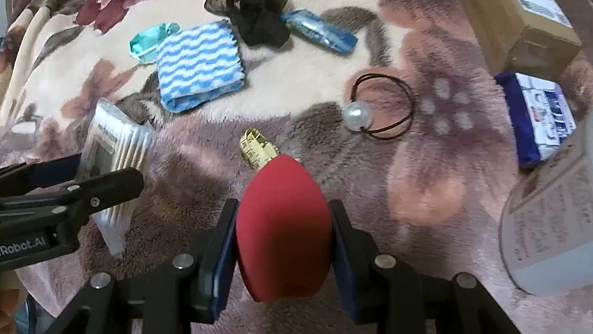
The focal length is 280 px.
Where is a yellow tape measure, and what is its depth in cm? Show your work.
Pixel: (257, 148)
Edges: (244, 160), (266, 138)
Size in pixels = √((266 − 244)² + (160 − 138)²) = 31 px
True size ≈ 2.5 cm
Depth = focal length × true size ÷ size in pixels = 280 × 2.5 ÷ 31 = 22.6 cm
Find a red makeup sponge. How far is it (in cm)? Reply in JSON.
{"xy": [284, 230], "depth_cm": 9.4}
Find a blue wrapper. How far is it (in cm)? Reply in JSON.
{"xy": [321, 30], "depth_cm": 25.5}
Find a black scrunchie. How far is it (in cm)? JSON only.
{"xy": [252, 3], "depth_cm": 25.6}
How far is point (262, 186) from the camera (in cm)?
10.6
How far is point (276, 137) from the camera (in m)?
0.24
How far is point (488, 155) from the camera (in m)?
0.18
